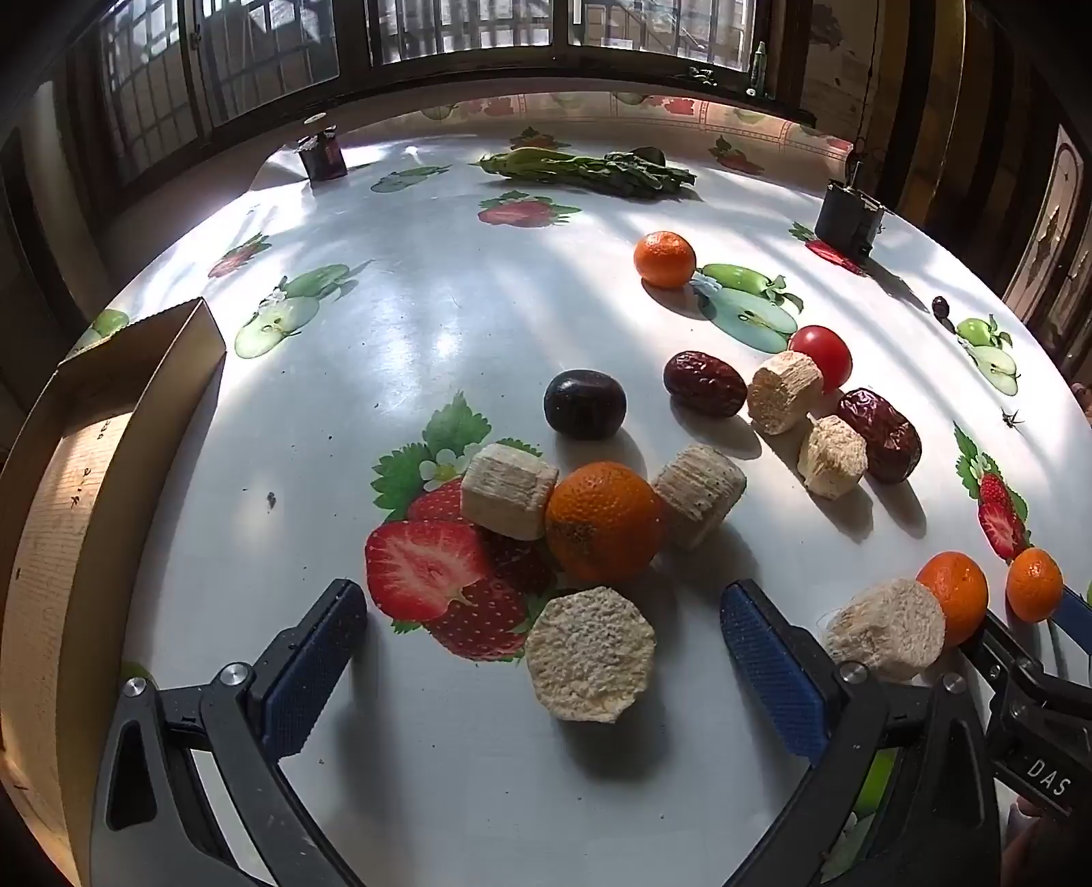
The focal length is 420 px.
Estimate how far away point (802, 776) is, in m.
0.077
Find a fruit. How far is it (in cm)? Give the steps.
Pixel: (605, 516)
Opposite edges: (568, 476), (640, 571)
Span in the image = √((640 − 568)² + (571 − 476)²) = 119 px
Real span ≈ 3.0 cm
Distance from the camera = focal length × real span ÷ span in the image = 420 × 3.0 ÷ 119 = 10.6 cm
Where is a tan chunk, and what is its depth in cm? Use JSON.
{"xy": [786, 386], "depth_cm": 13.0}
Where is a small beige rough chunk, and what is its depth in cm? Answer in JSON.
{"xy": [589, 648], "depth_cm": 8.5}
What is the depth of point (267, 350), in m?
0.185
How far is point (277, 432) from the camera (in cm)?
15.1
